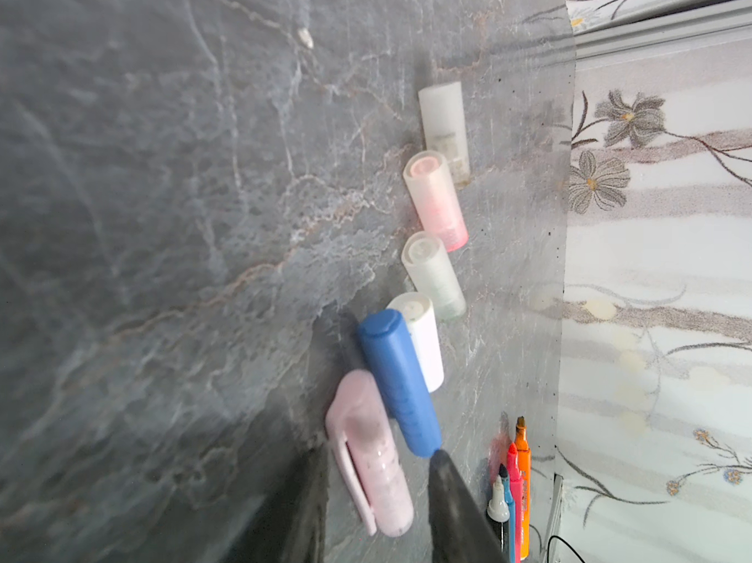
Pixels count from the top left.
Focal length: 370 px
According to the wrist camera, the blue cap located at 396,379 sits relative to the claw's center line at 1.1 centimetres up.
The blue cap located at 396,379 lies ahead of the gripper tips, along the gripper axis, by 1.7 centimetres.
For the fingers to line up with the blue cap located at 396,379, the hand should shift 0.8 centimetres to the right.
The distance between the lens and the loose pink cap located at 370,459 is 10.2 centimetres.
